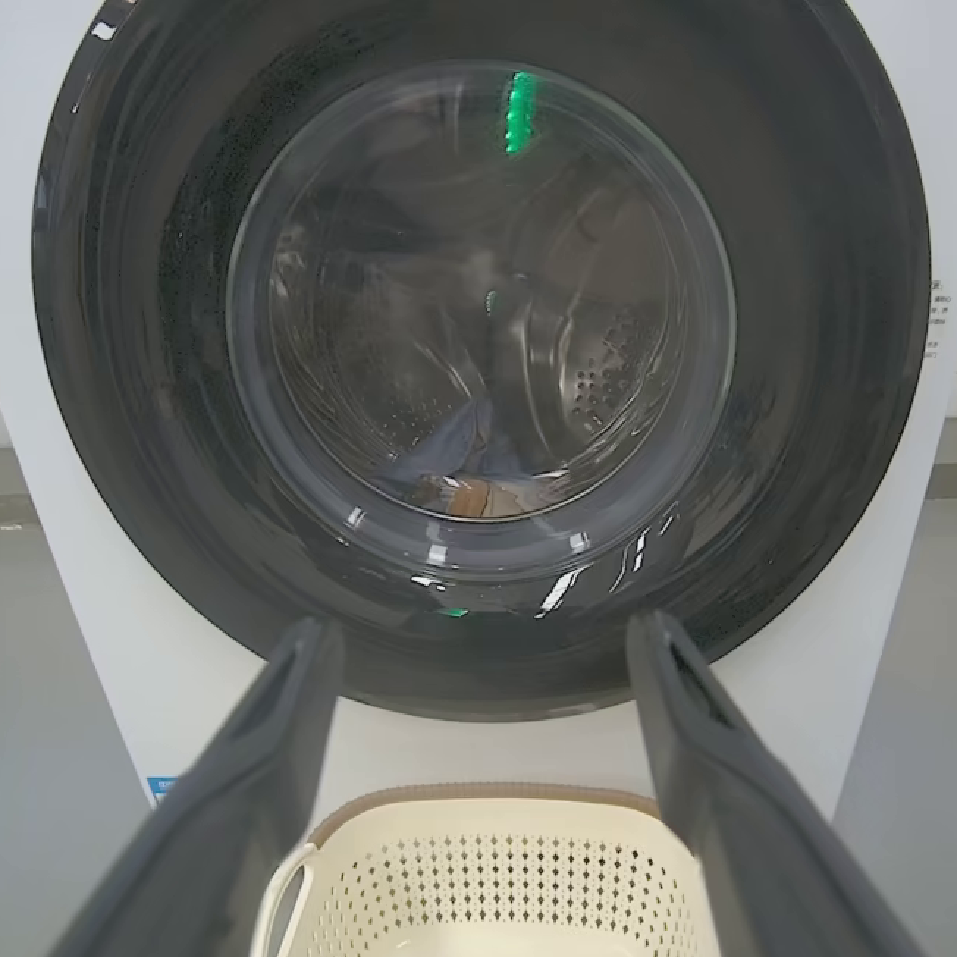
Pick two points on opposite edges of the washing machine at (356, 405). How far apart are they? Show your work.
Actual span: about 55.0 cm
Opposite edges: (2, 405), (944, 405)
Span in pixels = 944 - 2 = 942 px
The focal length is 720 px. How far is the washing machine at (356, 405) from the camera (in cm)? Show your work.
Distance from the camera = focal length * actual span / span in pixels = 720 * 55.0 / 942 = 42.0 cm
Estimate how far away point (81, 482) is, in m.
0.427
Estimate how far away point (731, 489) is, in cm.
41.2
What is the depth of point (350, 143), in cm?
36.1
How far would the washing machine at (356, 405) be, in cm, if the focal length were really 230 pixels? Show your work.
Distance from the camera = focal length * actual span / span in pixels = 230 * 55.0 / 942 = 13.4 cm
